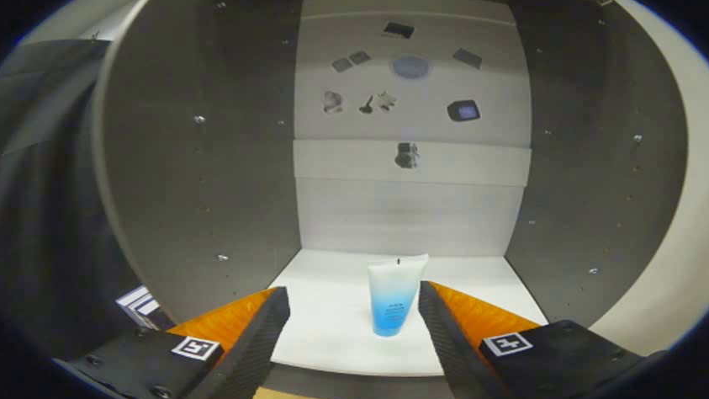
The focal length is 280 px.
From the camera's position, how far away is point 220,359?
72mm

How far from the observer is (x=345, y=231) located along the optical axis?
48.8 centimetres

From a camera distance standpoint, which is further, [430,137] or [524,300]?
[430,137]

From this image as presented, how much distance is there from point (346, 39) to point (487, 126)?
0.286m

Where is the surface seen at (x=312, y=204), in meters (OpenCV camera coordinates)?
(-0.074, 0.009, 0.479)

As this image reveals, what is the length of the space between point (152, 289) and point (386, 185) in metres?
0.373

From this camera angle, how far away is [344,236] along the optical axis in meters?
0.491

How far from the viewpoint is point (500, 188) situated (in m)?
0.409

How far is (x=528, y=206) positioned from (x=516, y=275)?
0.428 feet

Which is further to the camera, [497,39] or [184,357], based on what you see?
[497,39]

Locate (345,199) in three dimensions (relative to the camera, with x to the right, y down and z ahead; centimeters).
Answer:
(-1.6, 0.1, 47.0)

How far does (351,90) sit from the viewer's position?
419mm

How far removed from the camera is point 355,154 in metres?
0.444

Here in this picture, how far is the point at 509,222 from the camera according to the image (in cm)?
42.4

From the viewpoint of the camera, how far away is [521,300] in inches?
12.42

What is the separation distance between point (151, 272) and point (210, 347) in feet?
0.454

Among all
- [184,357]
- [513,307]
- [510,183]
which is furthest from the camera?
[510,183]

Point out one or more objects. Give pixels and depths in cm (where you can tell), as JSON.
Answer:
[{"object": "grey side walls", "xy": [591, 137]}, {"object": "pale back panel", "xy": [411, 204], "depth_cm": 45.3}, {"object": "open cabinet", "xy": [204, 137]}, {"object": "small tube", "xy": [394, 296], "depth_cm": 22.5}]
